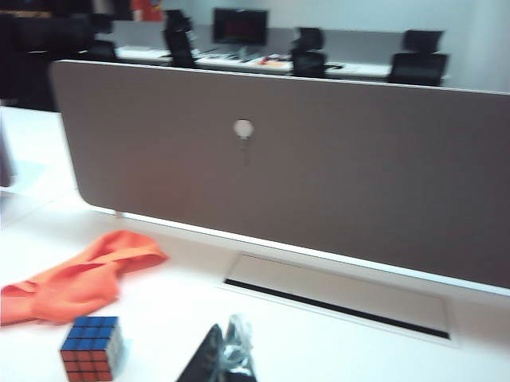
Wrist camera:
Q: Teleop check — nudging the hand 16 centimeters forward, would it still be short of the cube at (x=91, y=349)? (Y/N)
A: Y
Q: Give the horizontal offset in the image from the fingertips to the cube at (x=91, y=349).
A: 20.4 centimeters left
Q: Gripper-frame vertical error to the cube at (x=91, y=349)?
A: 32.2 centimeters down
